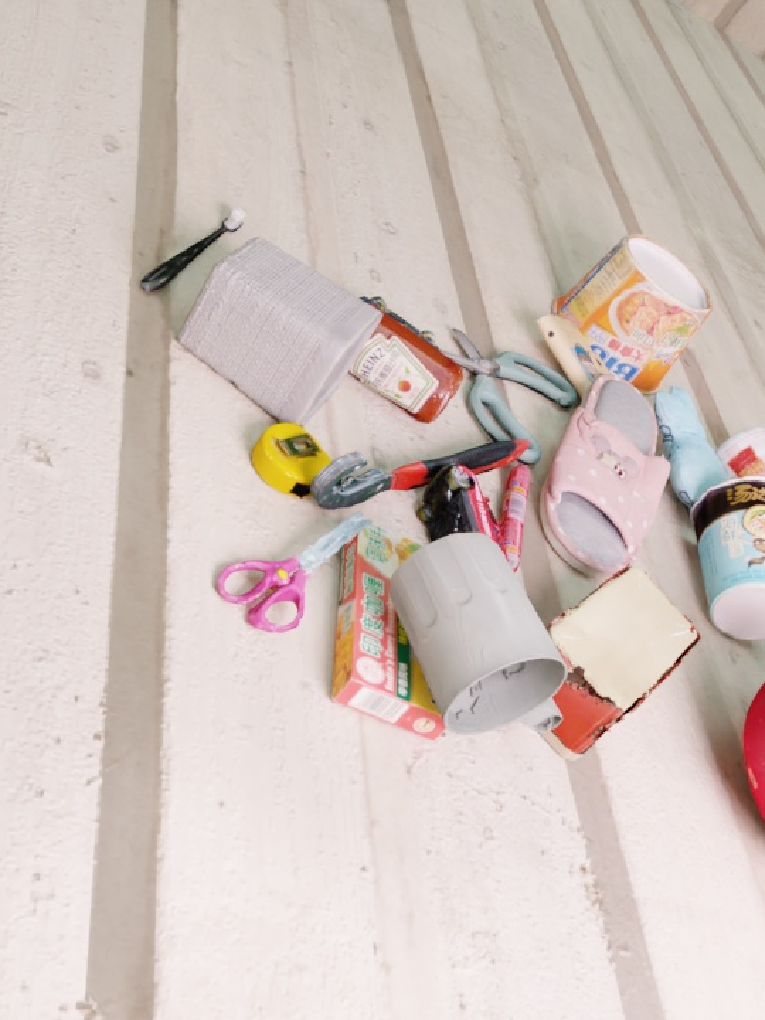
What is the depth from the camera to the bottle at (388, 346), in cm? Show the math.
Edges: (246, 247), (453, 396)
Physical span across the view ≈ 20.9 cm
Span in the image = √((453 − 246)² + (396 − 247)²) = 255 px
Focal length ≈ 1300 px
Depth = focal length × physical span ÷ span in the image = 1300 × 20.9 ÷ 255 = 106.5 cm
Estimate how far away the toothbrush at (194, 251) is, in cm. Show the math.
Edges: (142, 290), (245, 212)
Physical span across the view ≈ 10.4 cm
Span in the image = √((245 − 142)² + (290 − 212)²) = 129 px
Depth = focal length × physical span ÷ span in the image = 1300 × 10.4 ÷ 129 = 104.8 cm
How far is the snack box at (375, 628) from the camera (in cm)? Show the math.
Edges: (373, 525), (400, 728)
Physical span across the view ≈ 13.8 cm
Span in the image = √((400 − 373)² + (728 − 525)²) = 205 px
Depth = focal length × physical span ÷ span in the image = 1300 × 13.8 ÷ 205 = 87.5 cm
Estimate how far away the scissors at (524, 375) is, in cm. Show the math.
Edges: (451, 329), (571, 408)
Physical span across the view ≈ 13.3 cm
Span in the image = √((571 − 451)² + (408 − 329)²) = 144 px
Depth = focal length × physical span ÷ span in the image = 1300 × 13.3 ÷ 144 = 120.1 cm
